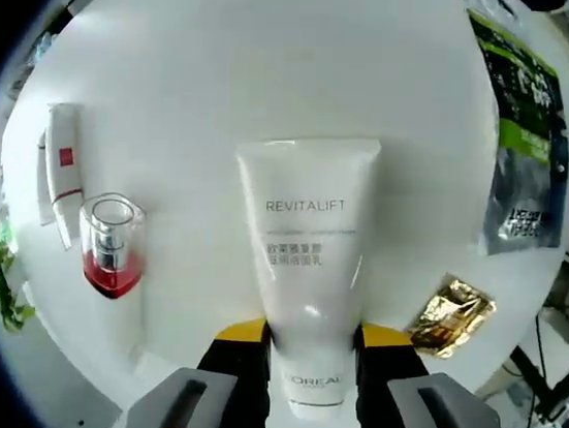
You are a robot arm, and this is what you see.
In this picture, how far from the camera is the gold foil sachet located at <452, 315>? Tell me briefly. The camera sees the gold foil sachet located at <452, 315> at a depth of 10.0 centimeters.
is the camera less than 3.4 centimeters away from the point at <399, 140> no
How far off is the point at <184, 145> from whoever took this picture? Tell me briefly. From the lens, the point at <184, 145> is about 10.0 centimeters away.
